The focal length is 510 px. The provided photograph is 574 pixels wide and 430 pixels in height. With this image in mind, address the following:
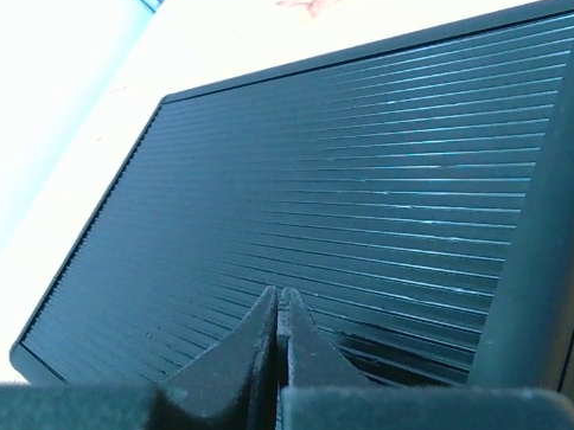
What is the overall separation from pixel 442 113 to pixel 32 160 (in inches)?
27.19

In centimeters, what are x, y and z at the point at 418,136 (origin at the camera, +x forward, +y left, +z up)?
(17.6, -4.5, 2.7)

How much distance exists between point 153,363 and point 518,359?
13.9cm

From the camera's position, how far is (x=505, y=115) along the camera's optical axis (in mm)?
156

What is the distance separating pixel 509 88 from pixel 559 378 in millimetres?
93

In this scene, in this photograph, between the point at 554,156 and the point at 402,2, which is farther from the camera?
the point at 402,2

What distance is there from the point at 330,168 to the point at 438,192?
5.4cm

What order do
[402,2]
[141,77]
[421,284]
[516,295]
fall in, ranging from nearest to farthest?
[516,295] → [421,284] → [402,2] → [141,77]

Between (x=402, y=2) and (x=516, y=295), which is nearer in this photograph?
(x=516, y=295)

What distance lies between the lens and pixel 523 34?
0.564 ft

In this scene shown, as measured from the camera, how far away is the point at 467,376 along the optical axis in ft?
0.375

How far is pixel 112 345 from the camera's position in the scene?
228 millimetres

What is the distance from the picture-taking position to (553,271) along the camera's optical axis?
0.390 feet

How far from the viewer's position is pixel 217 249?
0.717ft

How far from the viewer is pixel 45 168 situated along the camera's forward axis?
29.15 inches

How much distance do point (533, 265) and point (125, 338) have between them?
17.1cm

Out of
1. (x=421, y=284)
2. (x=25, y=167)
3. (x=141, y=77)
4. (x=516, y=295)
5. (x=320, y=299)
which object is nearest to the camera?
(x=516, y=295)

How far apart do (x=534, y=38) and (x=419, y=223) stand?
7.6 cm

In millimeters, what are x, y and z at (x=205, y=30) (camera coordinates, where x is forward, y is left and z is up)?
(561, 87, 199)

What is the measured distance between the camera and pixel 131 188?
0.315 m

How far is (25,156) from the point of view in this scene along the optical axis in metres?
0.723

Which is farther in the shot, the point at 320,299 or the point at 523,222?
the point at 320,299

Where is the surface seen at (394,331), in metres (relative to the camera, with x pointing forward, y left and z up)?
(0.138, -0.030, -0.032)
